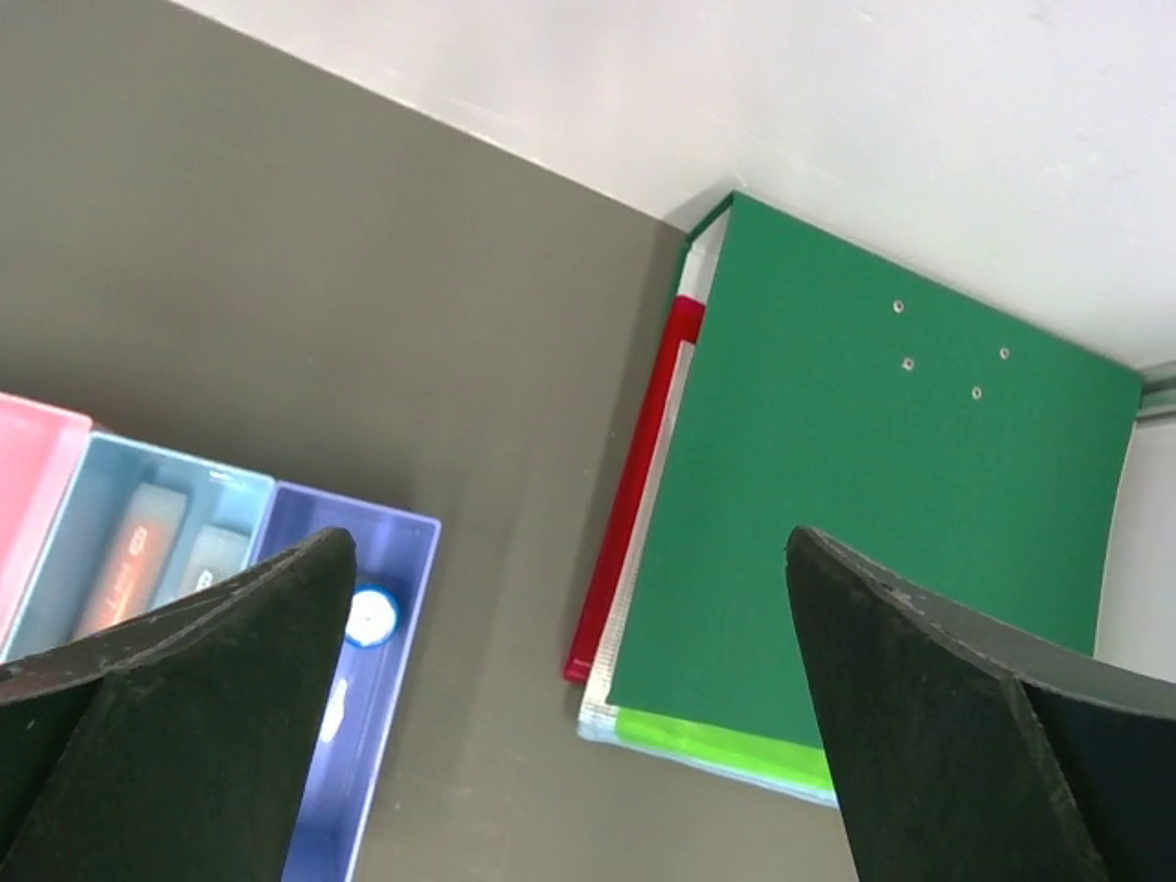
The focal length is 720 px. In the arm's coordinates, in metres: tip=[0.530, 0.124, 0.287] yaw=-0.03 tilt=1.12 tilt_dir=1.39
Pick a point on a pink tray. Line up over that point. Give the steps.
Pink tray: pixel (43, 440)
Where the gripper would land: (425, 583)
Error right in the image ~ -0.185 m
Error up in the image ~ 0.063 m
Image right, in the arm's axes = (cos(yaw), sin(yaw)) = (cos(-0.03), sin(-0.03)) = (1.000, -0.030)
Image up, in the arm's axes = (-sin(yaw), cos(yaw)) = (0.030, 1.000)
Move = error right * image right + error up * image up = -0.185 * (1.000, -0.030) + 0.063 * (0.030, 1.000) = (-0.183, 0.069) m
Goal = tip + move = (0.530, 0.124) + (-0.183, 0.069) = (0.347, 0.193) m
Length of the move = sqrt((-0.183)**2 + 0.069**2) = 0.196 m
Lined up to begin with (within 0.02 m)? 0.196 >= 0.02, so no
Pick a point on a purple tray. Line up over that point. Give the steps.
Purple tray: pixel (394, 541)
Where the gripper would land: (425, 583)
Error right in the image ~ -0.018 m
Error up in the image ~ 0.021 m
Image right, in the arm's axes = (cos(yaw), sin(yaw)) = (cos(-0.03), sin(-0.03)) = (1.000, -0.030)
Image up, in the arm's axes = (-sin(yaw), cos(yaw)) = (0.030, 1.000)
Move = error right * image right + error up * image up = -0.018 * (1.000, -0.030) + 0.021 * (0.030, 1.000) = (-0.017, 0.022) m
Goal = tip + move = (0.530, 0.124) + (-0.017, 0.022) = (0.513, 0.146) m
Length of the move = sqrt((-0.017)**2 + 0.022**2) = 0.028 m
Lined up to begin with (within 0.02 m)? 0.028 >= 0.02, so no
